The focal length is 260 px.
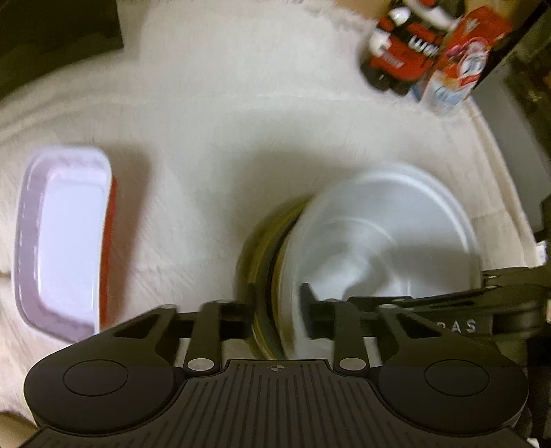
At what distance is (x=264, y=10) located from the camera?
0.266 meters

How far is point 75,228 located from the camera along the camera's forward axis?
7.37 inches

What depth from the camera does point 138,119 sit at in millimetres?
253

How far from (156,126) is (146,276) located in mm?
168

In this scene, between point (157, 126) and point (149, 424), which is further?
point (157, 126)

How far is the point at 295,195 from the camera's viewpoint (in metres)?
0.274

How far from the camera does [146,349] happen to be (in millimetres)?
61

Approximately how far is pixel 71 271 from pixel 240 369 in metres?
0.227

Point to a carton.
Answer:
[466,60]

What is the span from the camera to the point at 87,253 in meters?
0.191

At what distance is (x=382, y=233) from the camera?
0.202 meters

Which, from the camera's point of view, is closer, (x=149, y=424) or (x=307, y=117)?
(x=149, y=424)

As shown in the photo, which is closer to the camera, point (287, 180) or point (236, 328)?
point (236, 328)

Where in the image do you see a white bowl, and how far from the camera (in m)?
(382, 241), 0.205 m

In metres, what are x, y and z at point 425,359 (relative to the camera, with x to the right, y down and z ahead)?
(0.041, 0.037, 0.056)

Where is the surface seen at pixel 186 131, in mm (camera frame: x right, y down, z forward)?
(-104, -107, 266)

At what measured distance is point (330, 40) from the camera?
1.053 feet

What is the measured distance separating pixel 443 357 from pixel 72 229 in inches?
10.88

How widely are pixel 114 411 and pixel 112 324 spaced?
0.204 meters
